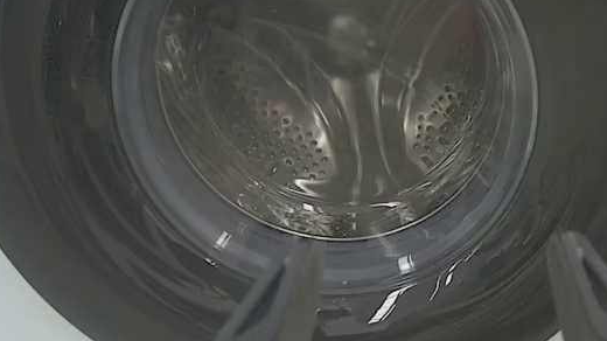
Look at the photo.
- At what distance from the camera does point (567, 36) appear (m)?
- roughly 0.382 meters
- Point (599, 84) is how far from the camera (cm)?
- roughly 38.4 centimeters
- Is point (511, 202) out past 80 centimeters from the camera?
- no
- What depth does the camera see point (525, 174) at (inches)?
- roughly 17.2 inches
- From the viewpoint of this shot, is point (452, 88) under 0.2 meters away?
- no
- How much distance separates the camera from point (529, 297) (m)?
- roughly 0.448 meters
